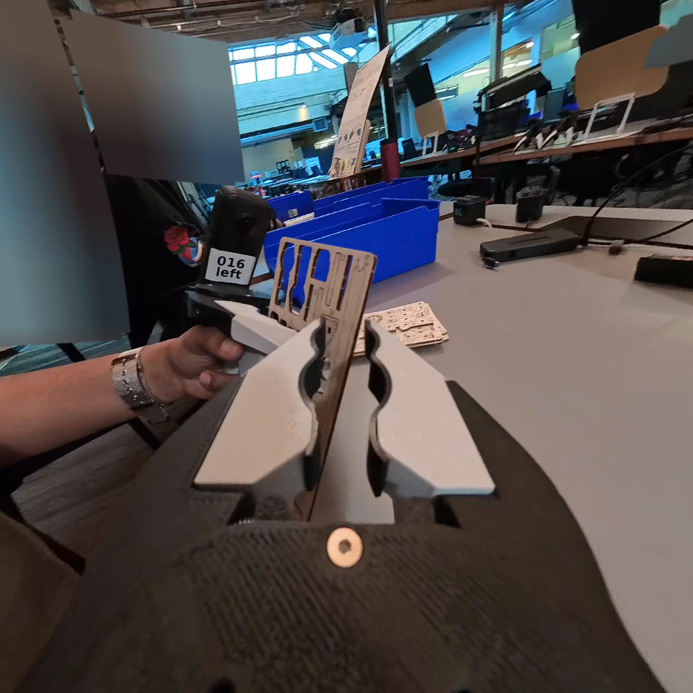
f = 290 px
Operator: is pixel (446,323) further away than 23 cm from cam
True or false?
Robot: True.
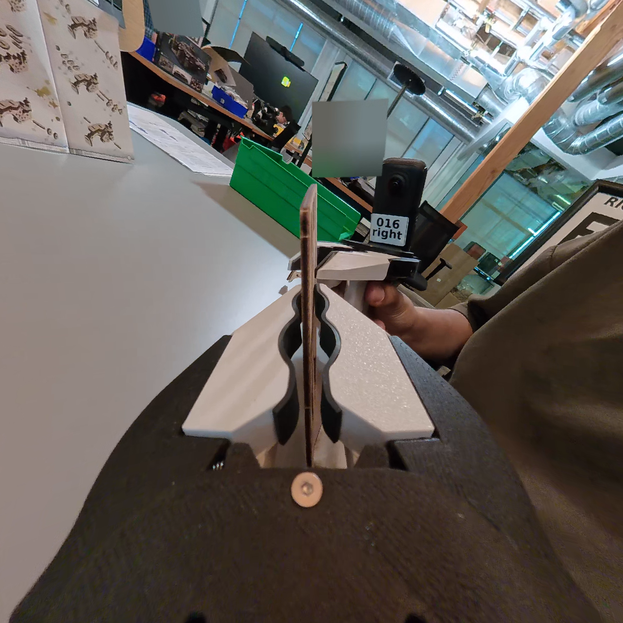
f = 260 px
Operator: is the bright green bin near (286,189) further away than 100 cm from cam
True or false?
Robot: False.
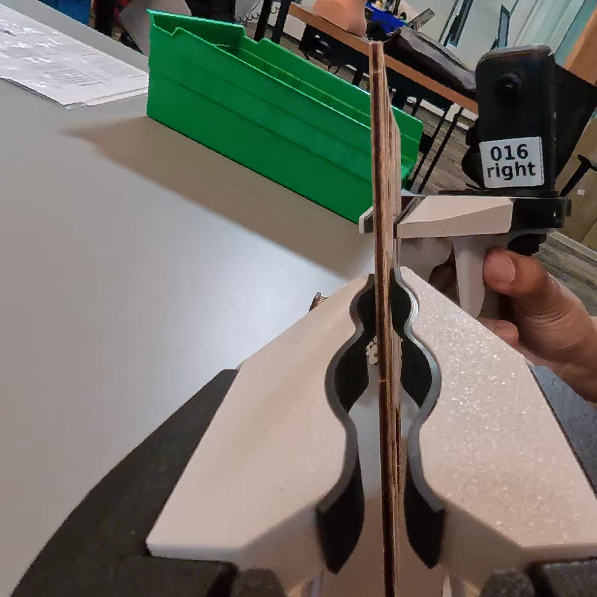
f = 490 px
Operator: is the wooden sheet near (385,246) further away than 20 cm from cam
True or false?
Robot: False.
